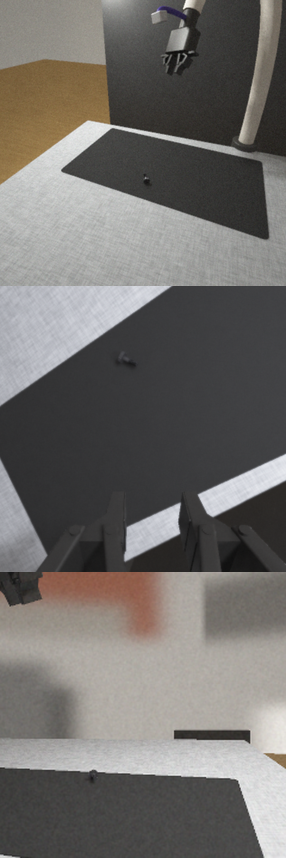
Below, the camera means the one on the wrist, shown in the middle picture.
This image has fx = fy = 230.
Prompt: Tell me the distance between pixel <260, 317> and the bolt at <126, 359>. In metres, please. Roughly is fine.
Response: 0.21 m.

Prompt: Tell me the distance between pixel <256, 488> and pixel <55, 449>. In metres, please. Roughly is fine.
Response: 0.35 m.

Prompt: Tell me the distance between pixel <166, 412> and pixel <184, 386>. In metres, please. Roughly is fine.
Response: 0.05 m.

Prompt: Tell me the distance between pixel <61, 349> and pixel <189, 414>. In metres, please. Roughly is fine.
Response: 0.26 m.

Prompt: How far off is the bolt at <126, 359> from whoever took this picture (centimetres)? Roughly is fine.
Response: 38 cm.

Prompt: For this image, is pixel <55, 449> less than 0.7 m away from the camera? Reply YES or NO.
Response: YES.

